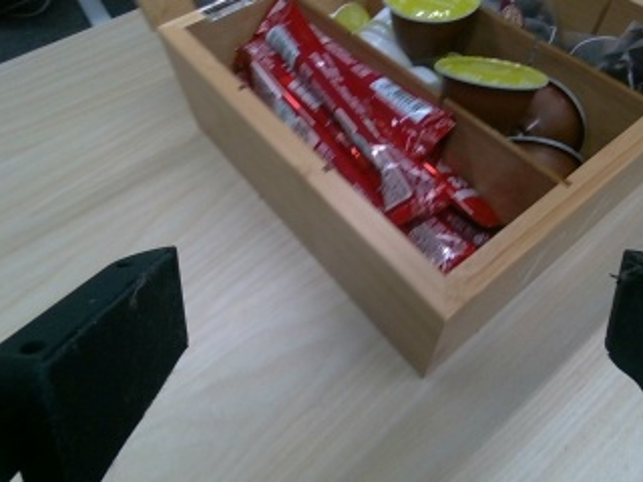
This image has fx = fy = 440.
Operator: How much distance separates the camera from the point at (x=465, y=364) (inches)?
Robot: 8.3 inches
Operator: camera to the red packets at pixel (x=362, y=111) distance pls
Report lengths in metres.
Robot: 0.201 metres
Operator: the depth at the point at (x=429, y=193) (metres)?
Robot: 0.180 metres
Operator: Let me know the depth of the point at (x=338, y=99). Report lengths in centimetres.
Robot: 20.3 centimetres
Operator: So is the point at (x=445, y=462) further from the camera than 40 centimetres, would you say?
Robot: No
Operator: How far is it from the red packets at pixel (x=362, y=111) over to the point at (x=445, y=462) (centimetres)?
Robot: 16.3 centimetres
